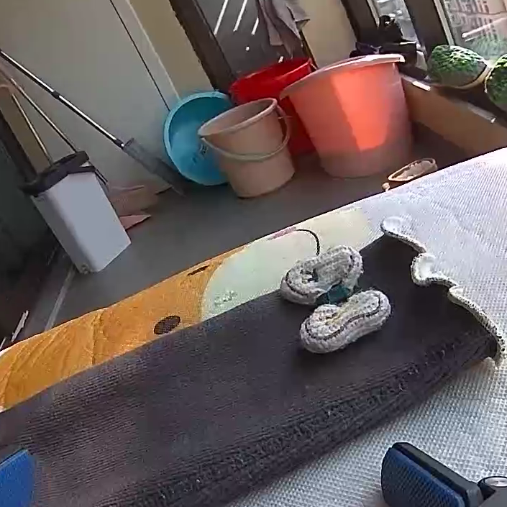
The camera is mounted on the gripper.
the white bin @ (66, 192) physical width (meters) = 0.22
distance camera to the cloth @ (282, 14) (meters) = 1.81
true distance the cloth @ (282, 14) to the white bin @ (66, 192) (meters) = 1.08
the white bin @ (66, 192) distance from lens (meters) = 1.71
